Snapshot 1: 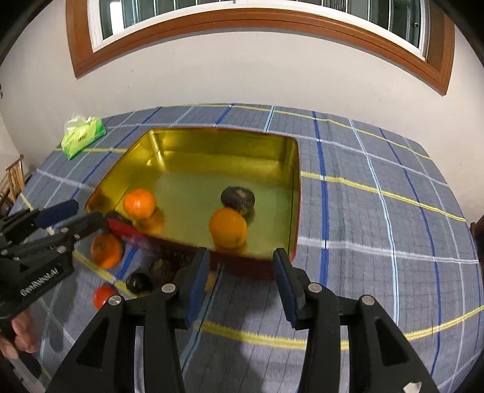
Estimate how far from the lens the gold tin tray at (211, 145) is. Around 27.3 cm
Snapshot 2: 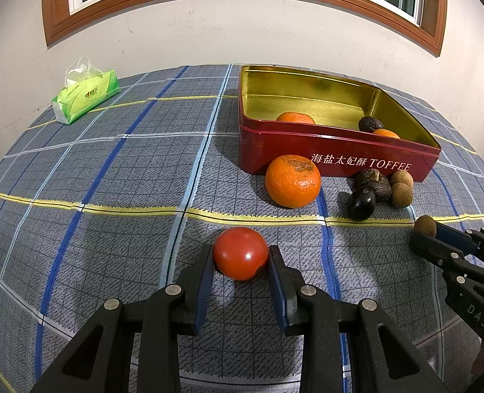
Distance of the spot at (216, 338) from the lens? Around 9.4 cm
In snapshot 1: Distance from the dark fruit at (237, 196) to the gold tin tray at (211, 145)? Around 12.0 cm
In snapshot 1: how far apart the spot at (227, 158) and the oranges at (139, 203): Around 14.8 cm
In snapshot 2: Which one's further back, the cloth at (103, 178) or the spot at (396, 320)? The cloth at (103, 178)
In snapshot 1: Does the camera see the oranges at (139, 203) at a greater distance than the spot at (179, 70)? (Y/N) N
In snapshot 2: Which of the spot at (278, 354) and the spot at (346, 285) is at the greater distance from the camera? The spot at (346, 285)
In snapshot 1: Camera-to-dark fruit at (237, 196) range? Around 19.6 cm
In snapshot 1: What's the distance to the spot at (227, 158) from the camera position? Around 27.9 cm
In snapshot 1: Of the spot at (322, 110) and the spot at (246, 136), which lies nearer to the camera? The spot at (246, 136)
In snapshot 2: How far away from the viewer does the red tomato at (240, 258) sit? Around 10.3 cm
